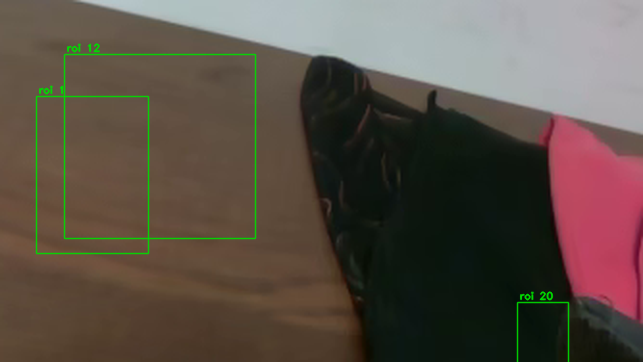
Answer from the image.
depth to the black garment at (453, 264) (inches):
15.3
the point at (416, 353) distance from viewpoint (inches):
12.6
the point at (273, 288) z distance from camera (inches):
13.6
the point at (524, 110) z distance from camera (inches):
26.3
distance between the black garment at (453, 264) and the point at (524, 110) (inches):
13.0
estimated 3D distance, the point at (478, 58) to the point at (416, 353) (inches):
16.1
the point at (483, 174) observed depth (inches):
19.1
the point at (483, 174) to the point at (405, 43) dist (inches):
7.9
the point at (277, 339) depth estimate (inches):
12.5
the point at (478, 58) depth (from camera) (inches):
25.7
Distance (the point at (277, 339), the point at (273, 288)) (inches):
1.4
